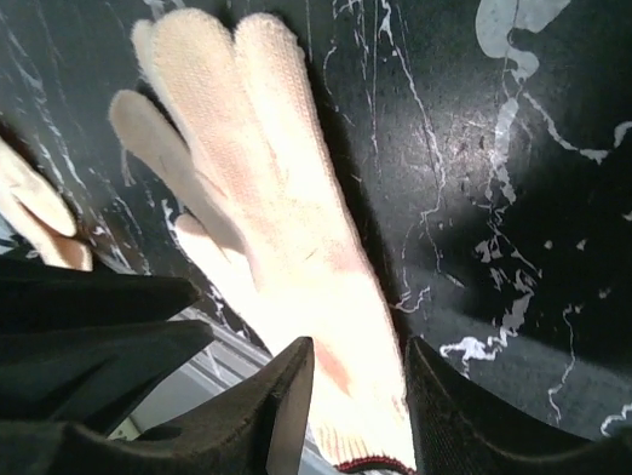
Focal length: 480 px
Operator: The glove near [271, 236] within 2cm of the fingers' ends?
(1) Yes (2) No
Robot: 2
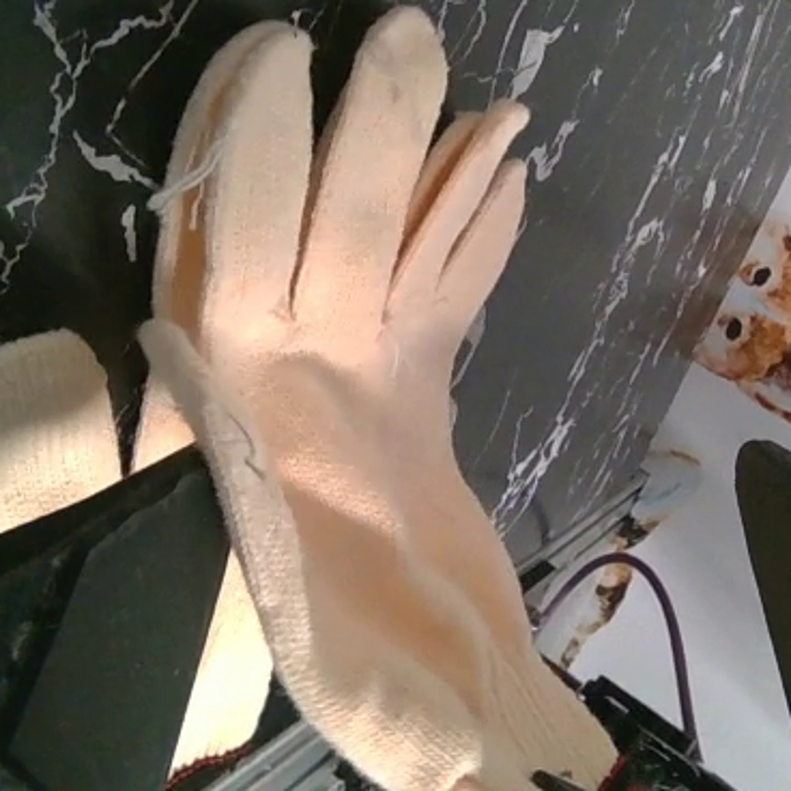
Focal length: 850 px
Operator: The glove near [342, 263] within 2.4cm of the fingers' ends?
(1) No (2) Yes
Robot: 1
